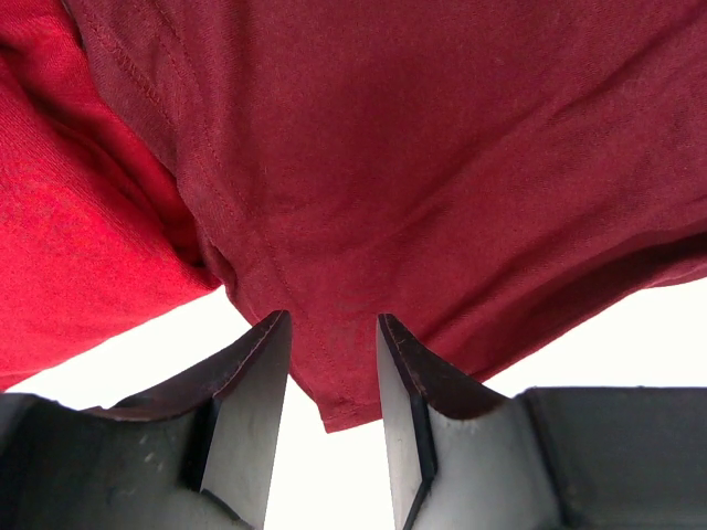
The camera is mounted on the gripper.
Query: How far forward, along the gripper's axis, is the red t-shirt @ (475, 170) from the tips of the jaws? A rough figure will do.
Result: 0.06 m.
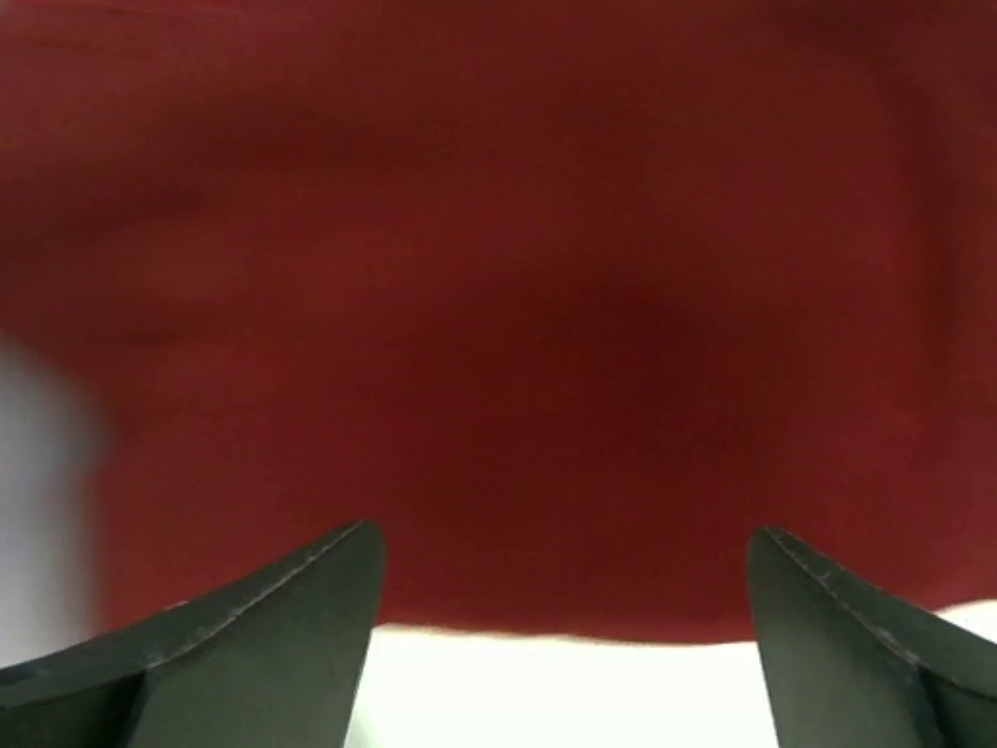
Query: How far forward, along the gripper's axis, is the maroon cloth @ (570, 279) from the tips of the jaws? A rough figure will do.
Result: 0.09 m.
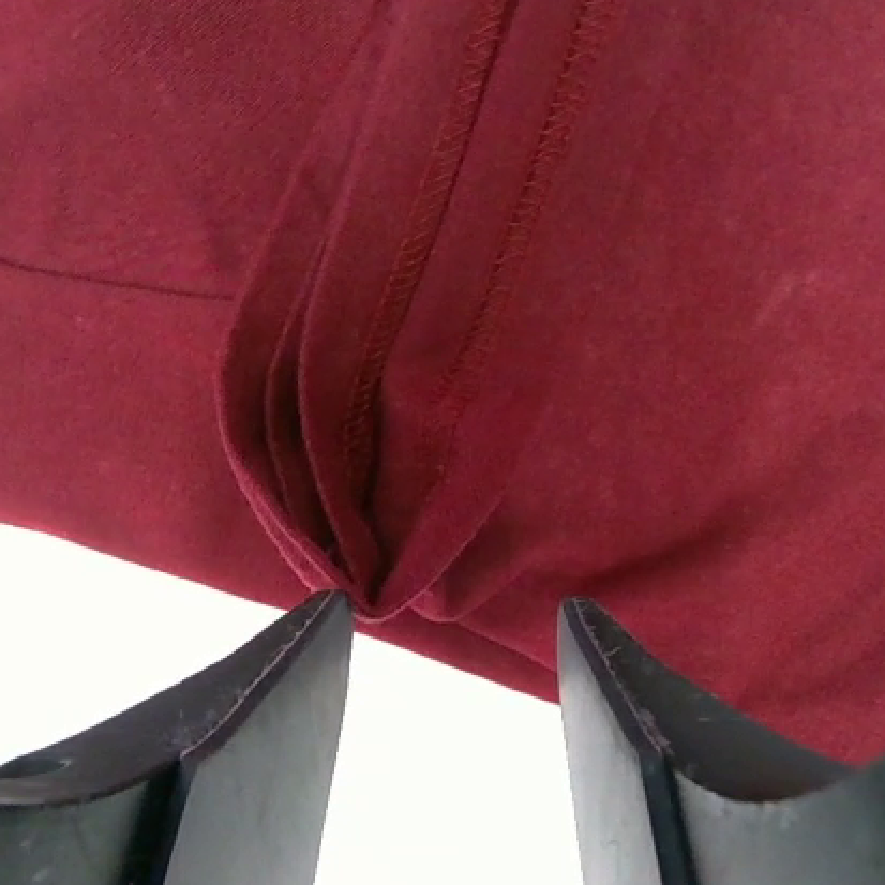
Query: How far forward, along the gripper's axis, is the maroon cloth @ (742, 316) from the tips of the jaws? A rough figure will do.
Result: 0.06 m.
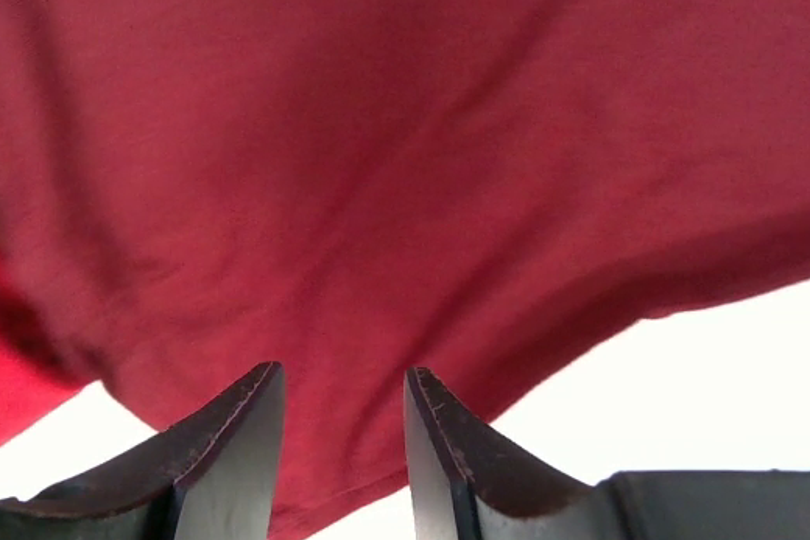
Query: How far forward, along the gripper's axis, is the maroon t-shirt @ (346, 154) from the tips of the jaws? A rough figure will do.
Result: 0.07 m.
